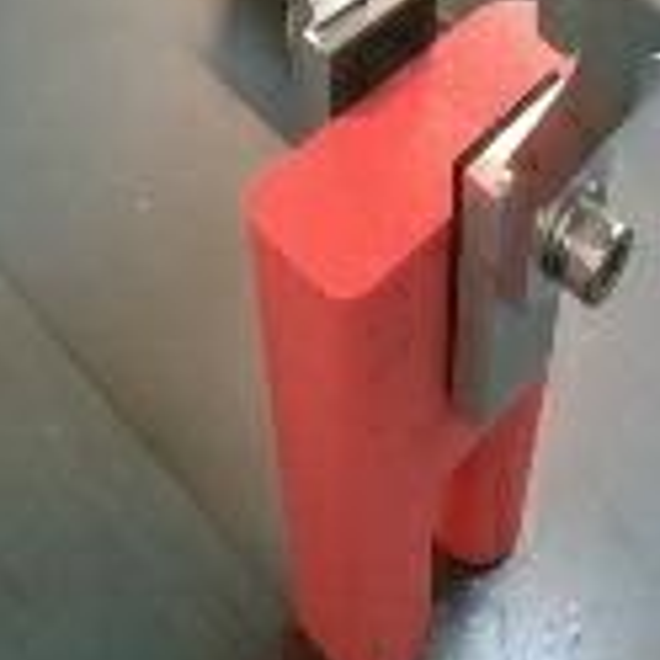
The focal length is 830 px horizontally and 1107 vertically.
Q: The point at [556, 572] and the point at [215, 220]: which is further from the camera?
A: The point at [215, 220].
Q: The point at [609, 18] and the point at [598, 215]: distance? Report lengths in millimeters.
A: 20 mm.
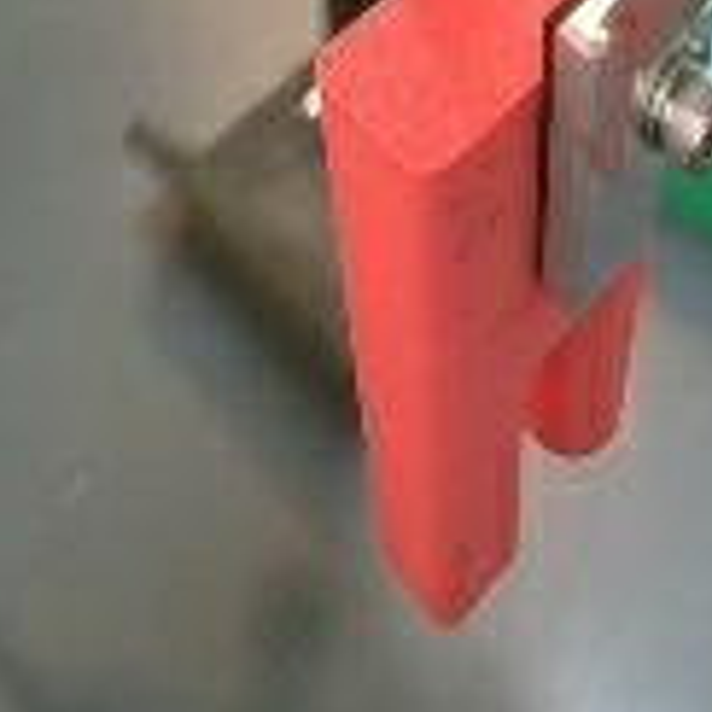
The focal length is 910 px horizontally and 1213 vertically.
Q: The point at [592, 189] and the point at [300, 452]: which is further from the camera?
A: The point at [300, 452].
Q: The point at [300, 452] and the point at [528, 26]: distance? Report lengths in millimeters.
A: 213 mm.
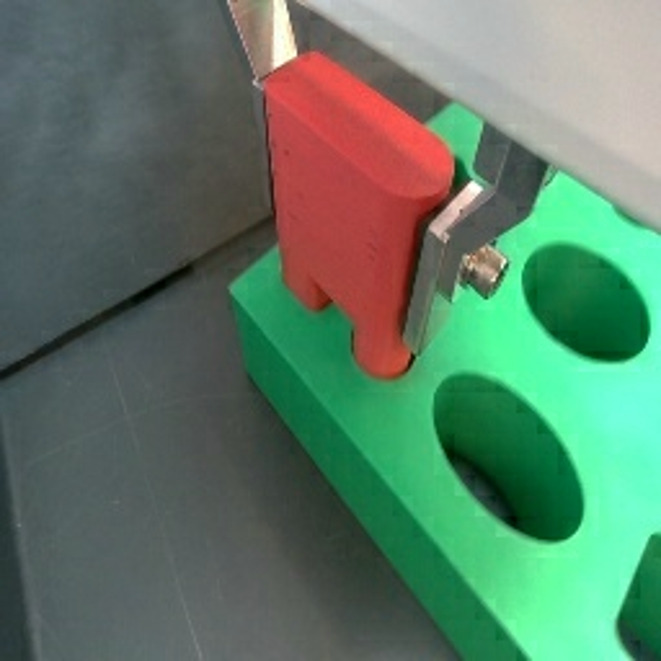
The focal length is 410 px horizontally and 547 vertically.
Q: The point at [213, 393] and the point at [494, 367]: which is further from the camera?
A: The point at [213, 393].
Q: The point at [213, 393] and the point at [386, 515]: distance? Report lengths in millimeters.
A: 106 mm.
